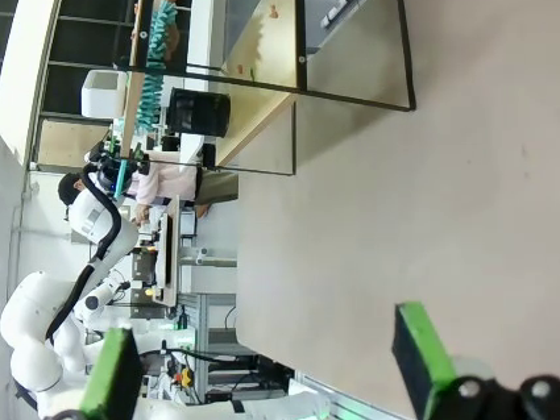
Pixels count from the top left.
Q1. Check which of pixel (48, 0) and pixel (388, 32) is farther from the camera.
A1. Pixel (48, 0)

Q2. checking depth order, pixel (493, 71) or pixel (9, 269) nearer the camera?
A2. Pixel (493, 71)

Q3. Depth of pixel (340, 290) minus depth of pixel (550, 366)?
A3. ~382 millimetres

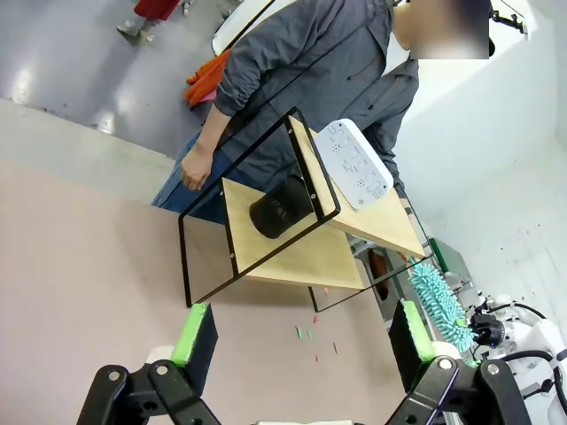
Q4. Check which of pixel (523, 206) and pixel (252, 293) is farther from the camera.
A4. Pixel (523, 206)

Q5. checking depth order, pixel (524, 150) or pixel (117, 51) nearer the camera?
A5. Pixel (117, 51)

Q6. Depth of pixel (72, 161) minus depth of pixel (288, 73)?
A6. ~661 millimetres

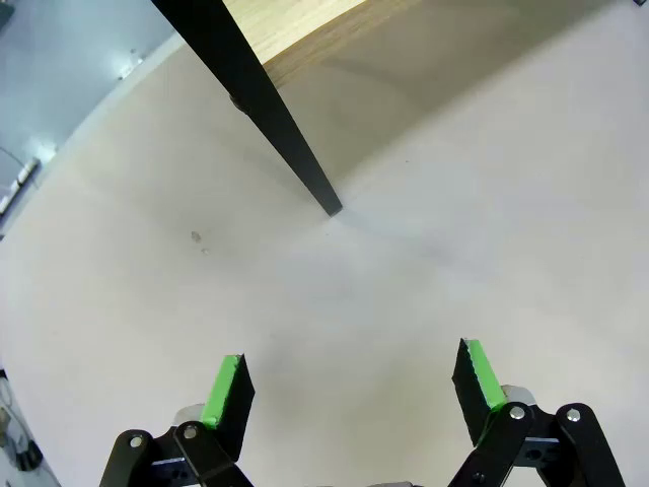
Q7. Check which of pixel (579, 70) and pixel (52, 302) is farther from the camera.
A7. Pixel (52, 302)

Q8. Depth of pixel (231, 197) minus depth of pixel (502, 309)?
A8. ~38 millimetres

